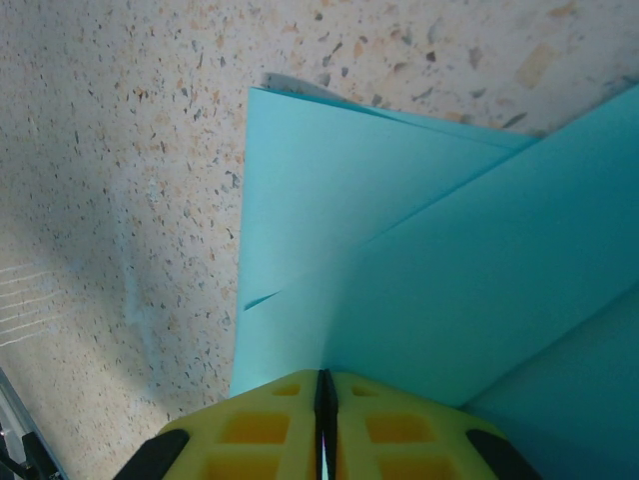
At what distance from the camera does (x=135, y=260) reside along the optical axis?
0.153 meters

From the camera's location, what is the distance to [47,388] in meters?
0.318

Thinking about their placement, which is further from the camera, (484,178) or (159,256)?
(159,256)

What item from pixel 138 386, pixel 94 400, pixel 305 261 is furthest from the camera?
pixel 94 400

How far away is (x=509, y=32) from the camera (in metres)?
0.055

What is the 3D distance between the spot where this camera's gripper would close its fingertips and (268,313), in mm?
24

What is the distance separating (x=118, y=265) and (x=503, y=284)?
0.507 ft

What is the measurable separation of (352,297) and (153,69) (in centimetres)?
9.2

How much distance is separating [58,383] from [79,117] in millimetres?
224

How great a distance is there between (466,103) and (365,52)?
0.021m

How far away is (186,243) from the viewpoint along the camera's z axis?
0.409ft

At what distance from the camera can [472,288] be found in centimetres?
6.6

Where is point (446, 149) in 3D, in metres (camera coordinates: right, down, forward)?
(0.021, -0.015, 0.064)

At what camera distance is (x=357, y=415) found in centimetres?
6.7

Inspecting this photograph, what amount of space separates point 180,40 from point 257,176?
46mm

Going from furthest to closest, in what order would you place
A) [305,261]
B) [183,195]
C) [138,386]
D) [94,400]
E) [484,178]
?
[94,400] → [138,386] → [183,195] → [305,261] → [484,178]

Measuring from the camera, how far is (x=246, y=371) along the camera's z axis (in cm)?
11.4

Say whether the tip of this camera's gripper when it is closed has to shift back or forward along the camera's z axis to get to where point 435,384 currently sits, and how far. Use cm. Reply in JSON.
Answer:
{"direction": "back", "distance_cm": 1.9}

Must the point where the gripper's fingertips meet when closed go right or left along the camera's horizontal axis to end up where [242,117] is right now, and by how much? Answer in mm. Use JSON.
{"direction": "left", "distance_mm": 21}

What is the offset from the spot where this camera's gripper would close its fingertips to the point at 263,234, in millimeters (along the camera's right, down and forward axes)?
(-16, -37, 4)

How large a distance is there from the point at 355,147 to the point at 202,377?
0.102 metres

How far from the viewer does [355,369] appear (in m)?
0.087

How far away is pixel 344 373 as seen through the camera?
86 millimetres

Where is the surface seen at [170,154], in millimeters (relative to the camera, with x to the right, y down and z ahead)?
(-46, -27, 120)

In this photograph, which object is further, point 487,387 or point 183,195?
point 183,195

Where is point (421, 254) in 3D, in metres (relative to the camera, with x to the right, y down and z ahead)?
(0.018, 0.002, 0.071)

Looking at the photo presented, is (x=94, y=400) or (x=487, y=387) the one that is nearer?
(x=487, y=387)
